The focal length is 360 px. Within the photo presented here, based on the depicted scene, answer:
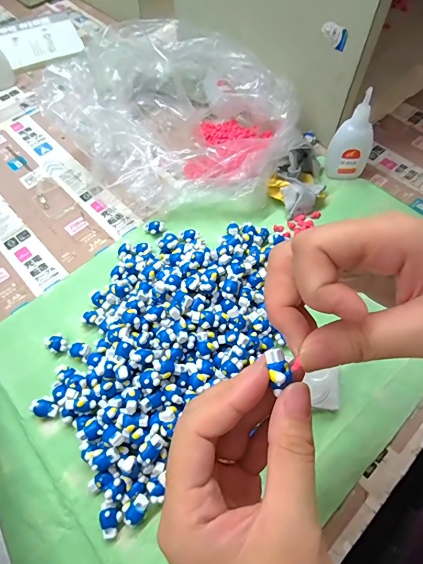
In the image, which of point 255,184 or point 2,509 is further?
point 255,184

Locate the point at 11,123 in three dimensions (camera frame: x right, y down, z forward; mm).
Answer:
(-269, -213, 480)

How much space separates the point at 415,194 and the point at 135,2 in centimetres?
50.9

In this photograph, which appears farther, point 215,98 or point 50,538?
point 215,98

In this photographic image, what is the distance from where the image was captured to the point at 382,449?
0.270 metres

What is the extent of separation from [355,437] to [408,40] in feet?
1.847

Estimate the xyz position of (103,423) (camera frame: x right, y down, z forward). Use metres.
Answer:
(-0.080, 0.105, 0.266)

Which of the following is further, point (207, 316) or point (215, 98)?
point (215, 98)

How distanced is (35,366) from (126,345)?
9.4 centimetres

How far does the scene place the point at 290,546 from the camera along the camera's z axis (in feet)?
0.447

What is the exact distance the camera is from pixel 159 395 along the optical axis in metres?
0.271

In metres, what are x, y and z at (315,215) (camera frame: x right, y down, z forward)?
(0.112, -0.072, 0.386)

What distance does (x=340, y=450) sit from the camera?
0.272 m

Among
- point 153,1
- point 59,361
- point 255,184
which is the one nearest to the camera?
point 59,361

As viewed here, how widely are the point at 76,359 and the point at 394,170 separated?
0.401m

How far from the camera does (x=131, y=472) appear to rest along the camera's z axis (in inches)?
9.81

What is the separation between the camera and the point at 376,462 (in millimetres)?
268

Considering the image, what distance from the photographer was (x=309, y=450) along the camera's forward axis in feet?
0.501

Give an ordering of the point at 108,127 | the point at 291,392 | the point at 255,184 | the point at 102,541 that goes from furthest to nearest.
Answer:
the point at 108,127 → the point at 255,184 → the point at 102,541 → the point at 291,392

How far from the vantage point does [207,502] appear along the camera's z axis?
0.465ft

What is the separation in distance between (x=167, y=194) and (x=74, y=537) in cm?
30.7

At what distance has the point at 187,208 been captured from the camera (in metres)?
0.397

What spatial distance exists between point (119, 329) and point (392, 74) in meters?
0.496
